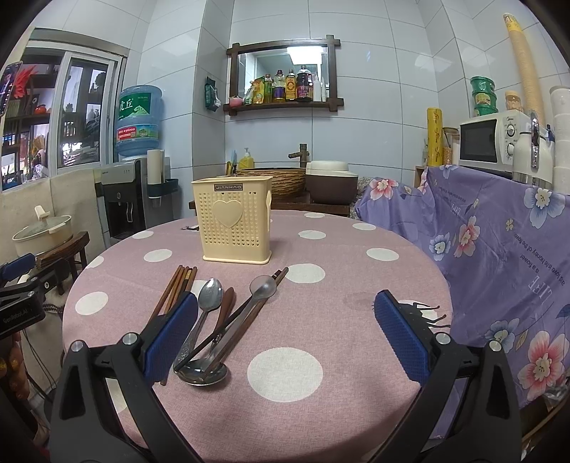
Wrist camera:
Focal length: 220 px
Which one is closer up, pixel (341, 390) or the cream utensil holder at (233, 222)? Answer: Pixel (341, 390)
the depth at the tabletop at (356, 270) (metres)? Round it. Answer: Approximately 0.37 m
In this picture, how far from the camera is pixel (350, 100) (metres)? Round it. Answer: Approximately 1.17 m
